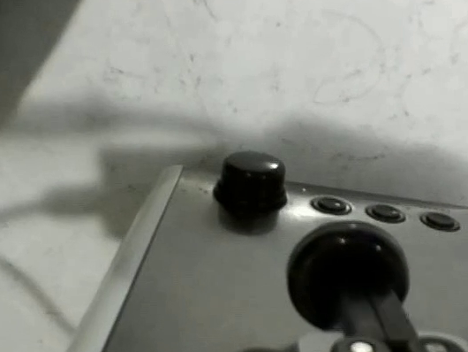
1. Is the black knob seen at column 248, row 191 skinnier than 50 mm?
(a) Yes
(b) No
a
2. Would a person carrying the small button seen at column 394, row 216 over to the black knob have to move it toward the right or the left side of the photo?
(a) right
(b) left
b
